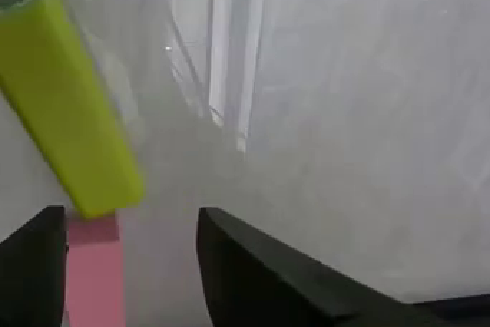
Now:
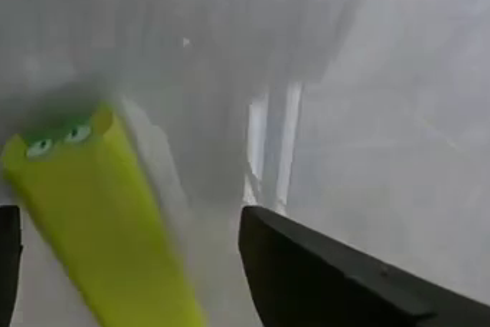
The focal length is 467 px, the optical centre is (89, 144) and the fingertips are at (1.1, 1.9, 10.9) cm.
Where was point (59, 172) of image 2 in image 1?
[8, 35]
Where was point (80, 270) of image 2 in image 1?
[32, 116]
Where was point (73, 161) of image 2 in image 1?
[18, 25]
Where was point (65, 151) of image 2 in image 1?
[11, 15]
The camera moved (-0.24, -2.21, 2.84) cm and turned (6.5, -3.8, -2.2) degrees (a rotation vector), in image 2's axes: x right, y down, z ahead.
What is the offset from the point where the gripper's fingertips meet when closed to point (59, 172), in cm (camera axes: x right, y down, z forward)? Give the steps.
Same point in image 1: (8, 35)
Lens distortion: small
Corrected for the turn = (8, 35) rotated by (-6.5, 3.8, 2.2) degrees = (44, 88)
Parallax in y = 88 - 172 = -84 px
Pixels from centre = 88 - 144 = -56 px
Depth = (focal length * move down - pixels from centre * move ahead) / parallax = (467 * (-2.21) - (-56) * 2.84) / (-84) = (-1032.07 - (-159.04)) / (-84) = -873.03 / (-84) = 10.4 cm
Right of the camera = (x - centre x) * depth / focal length = (59 - 89) * 10.4 / 467 = -0.7 cm
Down from the camera = (y - centre y) * depth / focal length = (172 - 144) * 10.4 / 467 = 0.6 cm
Offset = (right, down, depth) - fingertips = (-0.7, 0.6, 10.4) - (1.1, 1.9, 10.9) = (-1.8, -1.3, -0.5) cm
If I closed now, would that point be between the fingertips? maybe
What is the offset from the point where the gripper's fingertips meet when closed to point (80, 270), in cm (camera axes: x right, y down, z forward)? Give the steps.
Same point in image 1: (32, 116)
Lens distortion: small
Corrected for the turn = (32, 116) rotated by (-6.5, 3.8, 2.2) degrees = (63, 167)
Parallax in y = 167 - 270 = -103 px
Pixels from centre = 167 - 144 = 23 px
Depth = (focal length * move down - pixels from centre * move ahead) / parallax = (467 * (-2.21) - 23 * 2.84) / (-103) = (-1032.07 - 65.32) / (-103) = -1097.39 / (-103) = 10.7 cm
Right of the camera = (x - centre x) * depth / focal length = (80 - 89) * 10.7 / 467 = -0.2 cm
Down from the camera = (y - centre y) * depth / focal length = (270 - 144) * 10.7 / 467 = 2.9 cm
Offset = (right, down, depth) - fingertips = (-0.2, 2.9, 10.7) - (1.1, 1.9, 10.9) = (-1.3, 1.0, -0.2) cm
If I closed now, would that point be between the fingertips? yes
